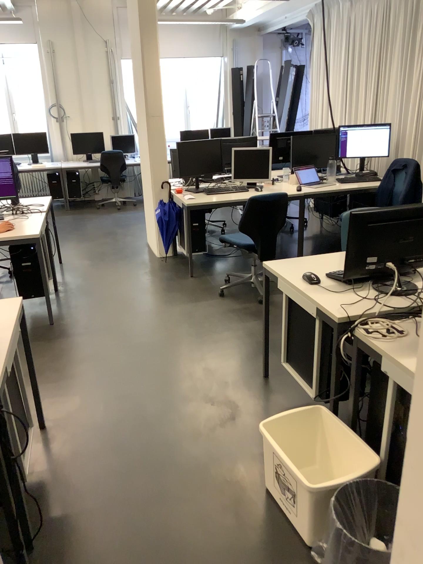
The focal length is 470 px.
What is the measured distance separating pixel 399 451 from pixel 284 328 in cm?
91

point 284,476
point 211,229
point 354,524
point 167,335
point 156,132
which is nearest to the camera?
point 354,524

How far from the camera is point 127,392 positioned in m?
2.73

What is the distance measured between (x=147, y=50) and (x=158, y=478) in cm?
401

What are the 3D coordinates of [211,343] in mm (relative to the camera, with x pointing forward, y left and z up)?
(3271, -7, -476)

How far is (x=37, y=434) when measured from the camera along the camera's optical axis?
2.45 m

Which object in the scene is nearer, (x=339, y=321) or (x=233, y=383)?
(x=339, y=321)

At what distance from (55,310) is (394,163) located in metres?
3.51

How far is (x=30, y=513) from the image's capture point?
1.84 meters

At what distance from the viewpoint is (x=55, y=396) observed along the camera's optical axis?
2.71m

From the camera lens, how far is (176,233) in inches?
190

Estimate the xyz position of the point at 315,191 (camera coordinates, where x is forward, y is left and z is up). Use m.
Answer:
(4.41, -0.99, 0.80)

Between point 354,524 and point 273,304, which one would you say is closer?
point 354,524

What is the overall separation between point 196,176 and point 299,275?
2845 millimetres

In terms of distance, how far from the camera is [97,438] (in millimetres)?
2344

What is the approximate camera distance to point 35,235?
357 cm

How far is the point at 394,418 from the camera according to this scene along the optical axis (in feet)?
5.55

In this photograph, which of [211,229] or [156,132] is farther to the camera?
[156,132]

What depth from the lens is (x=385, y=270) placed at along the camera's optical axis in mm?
2244

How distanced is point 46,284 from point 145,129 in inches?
80.3

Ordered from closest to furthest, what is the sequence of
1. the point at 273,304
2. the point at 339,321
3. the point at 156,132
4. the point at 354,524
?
the point at 354,524
the point at 339,321
the point at 273,304
the point at 156,132

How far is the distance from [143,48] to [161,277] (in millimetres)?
2253

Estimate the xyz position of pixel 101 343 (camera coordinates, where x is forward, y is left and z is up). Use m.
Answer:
(3.32, 0.78, -0.48)
